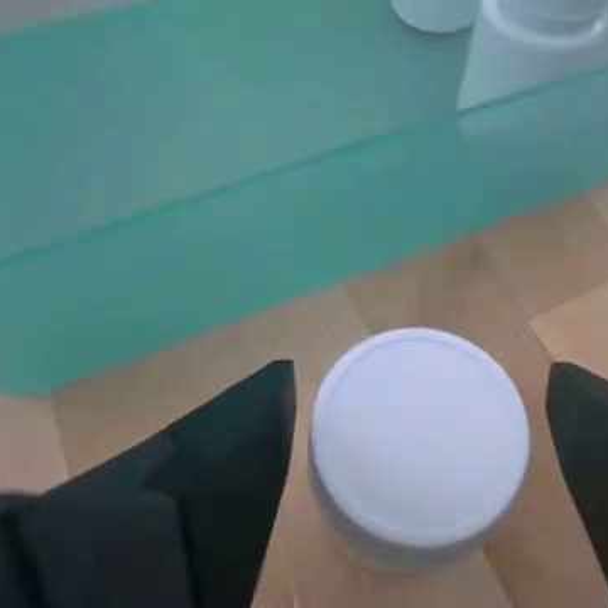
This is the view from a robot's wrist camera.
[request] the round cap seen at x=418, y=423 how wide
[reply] 3.3 cm
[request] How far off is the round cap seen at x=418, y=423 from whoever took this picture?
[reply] 8.6 cm
